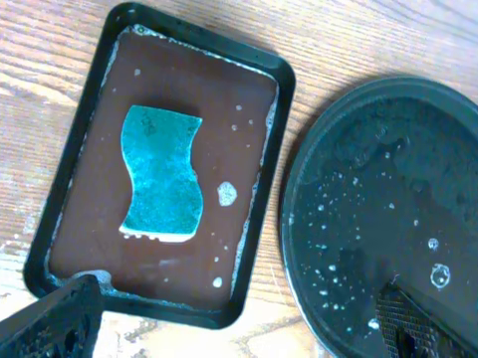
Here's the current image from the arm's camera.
Does aligning the hand with the teal sponge involve moving right? Return a boolean.
Answer: false
does the gripper need to shift left to line up with the tray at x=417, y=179
Return a boolean.
Answer: false
